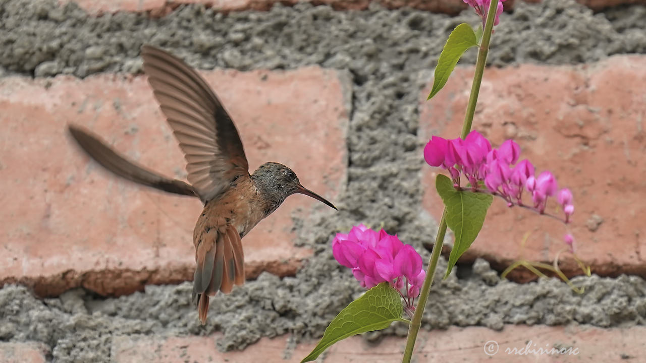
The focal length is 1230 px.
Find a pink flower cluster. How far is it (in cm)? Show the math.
Position in the image: (496, 170)
Edge pixels: (428, 143), (572, 201)
Size in pixels = √((572 - 428)² + (201 - 143)²) = 155 px
Physical size ≈ 5.8 cm
Depth = focal length · physical size / size in pixels = 1230 · 5.8 / 155 = 46.0 cm
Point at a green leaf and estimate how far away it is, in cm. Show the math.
Position in the image: (463, 215)
Edge pixels: (447, 176), (448, 275)
Size in pixels = √((448 - 447)² + (275 - 176)²) = 99 px
Physical size ≈ 3.5 cm
Depth = focal length · physical size / size in pixels = 1230 · 3.5 / 99 = 43.5 cm
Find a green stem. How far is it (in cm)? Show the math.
Position in the image: (425, 290)
Edge pixels: (406, 362), (445, 210)
Size in pixels = √((445 - 406)² + (362 - 210)²) = 157 px
Physical size ≈ 5.7 cm
Depth = focal length · physical size / size in pixels = 1230 · 5.7 / 157 = 44.7 cm
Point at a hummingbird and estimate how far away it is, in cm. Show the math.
Position in the image: (203, 173)
Edge pixels: (143, 47), (244, 280)
Size in pixels = √((244 - 143)² + (280 - 47)²) = 254 px
Physical size ≈ 10.5 cm
Depth = focal length · physical size / size in pixels = 1230 · 10.5 / 254 = 50.8 cm
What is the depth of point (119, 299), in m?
0.579
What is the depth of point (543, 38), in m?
0.615
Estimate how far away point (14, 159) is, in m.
0.610
